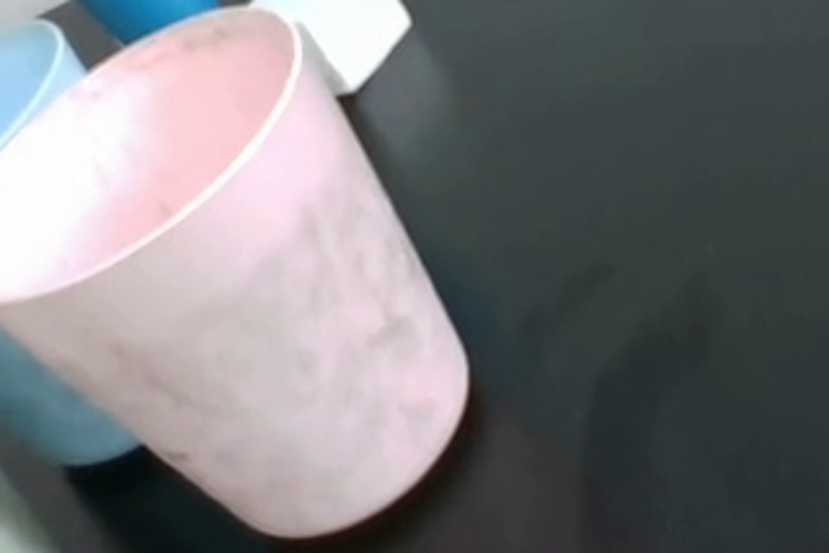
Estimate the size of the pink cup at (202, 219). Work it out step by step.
True size ≈ 8.9 cm
Endpoints: (56, 100), (456, 428)
Size in the image = √((456 - 56)² + (428 - 100)²) = 517 px
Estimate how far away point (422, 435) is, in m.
0.260
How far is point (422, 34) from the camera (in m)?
0.371
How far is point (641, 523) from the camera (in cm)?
23.3
